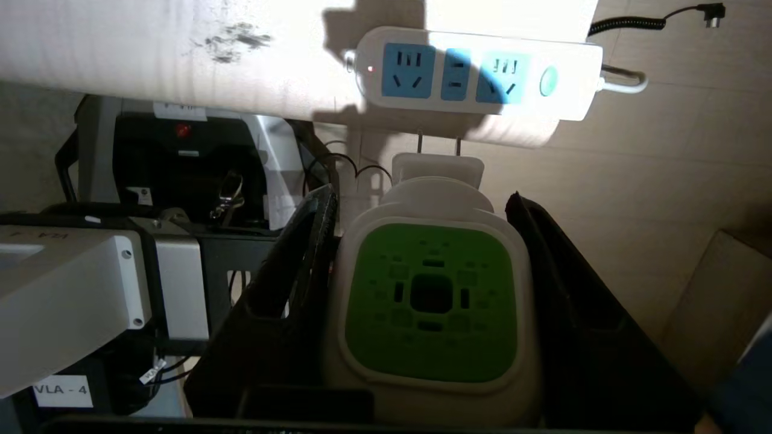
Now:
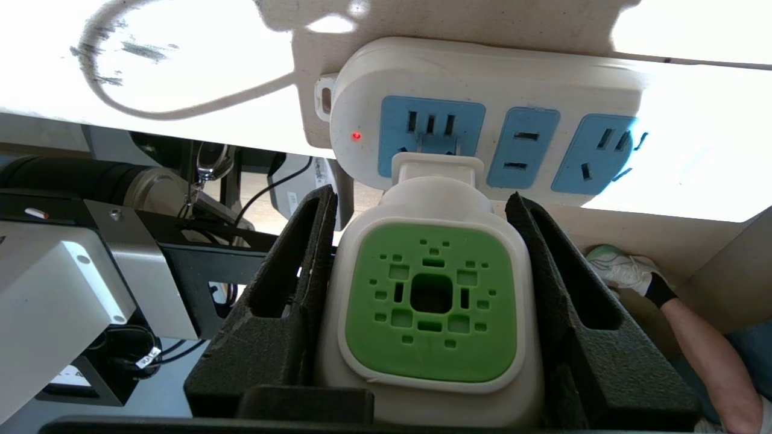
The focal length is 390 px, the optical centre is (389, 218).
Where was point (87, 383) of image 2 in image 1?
[89, 401]
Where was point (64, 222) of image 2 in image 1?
[115, 226]
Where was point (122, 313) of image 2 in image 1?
[142, 315]
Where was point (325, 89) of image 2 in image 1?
[349, 57]
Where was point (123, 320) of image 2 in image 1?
[140, 324]
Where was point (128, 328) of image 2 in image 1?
[140, 337]
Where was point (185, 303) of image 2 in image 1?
[205, 295]
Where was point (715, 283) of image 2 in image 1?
[673, 348]
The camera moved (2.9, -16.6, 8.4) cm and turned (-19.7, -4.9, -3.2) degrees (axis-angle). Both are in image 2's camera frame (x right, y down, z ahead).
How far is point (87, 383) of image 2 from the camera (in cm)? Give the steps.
Match in image 1: (89, 401)
Lens distortion: small
Without the rotation = (89, 401) rotated by (19.7, 4.9, 3.2) degrees = (156, 236)
Disparity in y = 236 - 383 = -147 px
Pixels from centre = 236 - 218 = 18 px
Depth = (focal length · move down - pixels from centre · move ahead) / disparity = (390 · (-16.6) - 18 · 8.4) / (-147) = (-6474 - 151.2) / (-147) = -6625.2 / (-147) = 45.1 cm
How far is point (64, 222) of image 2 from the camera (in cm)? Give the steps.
Match in image 1: (115, 226)
Lens distortion: small
Without the rotation = (115, 226) rotated by (19.7, 4.9, 3.2) degrees = (152, 76)
Disparity in y = 76 - 222 = -146 px
Pixels from centre = 76 - 218 = -142 px
Depth = (focal length · move down - pixels from centre · move ahead) / disparity = (390 · (-16.6) - (-142) · 8.4) / (-146) = (-6474 - (-1192.8)) / (-146) = -5281.2 / (-146) = 36.2 cm
